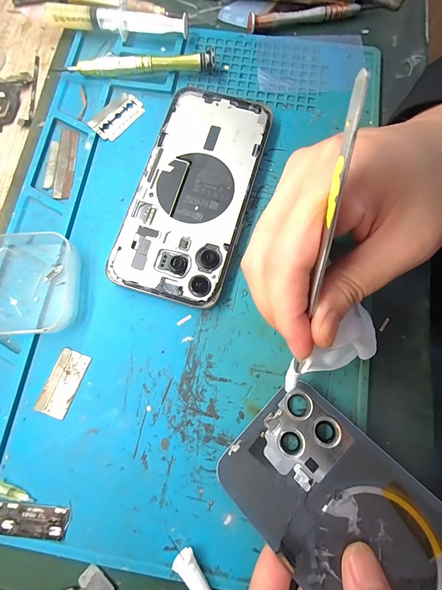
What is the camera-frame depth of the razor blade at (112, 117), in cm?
21.1
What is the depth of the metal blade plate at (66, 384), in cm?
17.0
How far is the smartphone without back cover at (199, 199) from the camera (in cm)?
19.4
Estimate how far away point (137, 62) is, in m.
0.21
